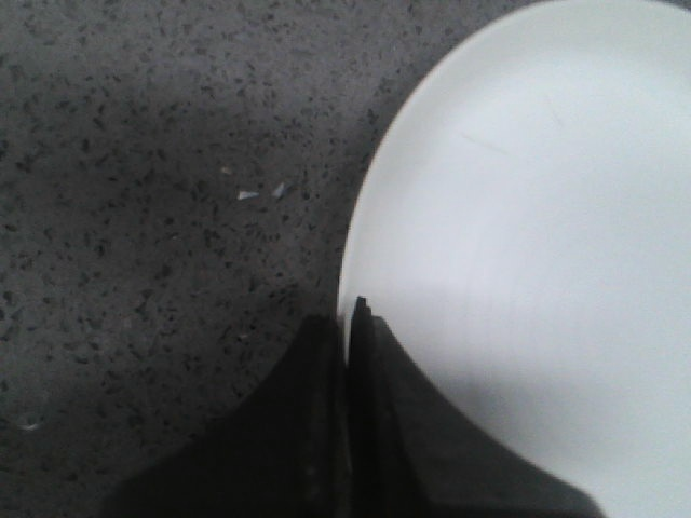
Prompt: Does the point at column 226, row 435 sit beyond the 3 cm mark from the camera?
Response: Yes.

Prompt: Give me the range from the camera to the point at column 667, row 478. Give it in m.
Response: Depth: 0.164 m.

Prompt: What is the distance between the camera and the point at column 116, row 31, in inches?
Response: About 5.4 in.

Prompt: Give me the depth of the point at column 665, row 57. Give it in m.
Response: The depth is 0.177 m.

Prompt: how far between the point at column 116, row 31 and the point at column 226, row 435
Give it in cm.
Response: It comes to 11.2 cm.

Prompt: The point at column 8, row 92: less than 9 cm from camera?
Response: No.

